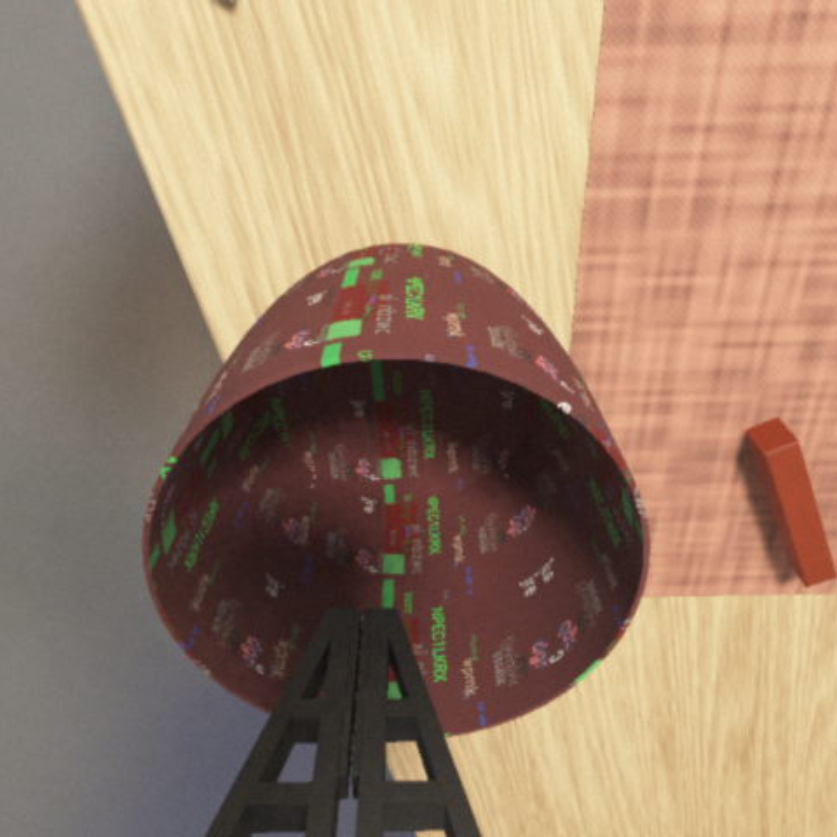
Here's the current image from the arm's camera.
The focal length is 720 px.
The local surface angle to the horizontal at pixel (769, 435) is 90°.
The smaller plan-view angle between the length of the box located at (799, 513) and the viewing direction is 26°.
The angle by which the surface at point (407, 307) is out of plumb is 1°.
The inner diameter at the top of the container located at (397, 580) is 11.6 cm.
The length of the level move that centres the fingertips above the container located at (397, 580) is 2.1 cm.
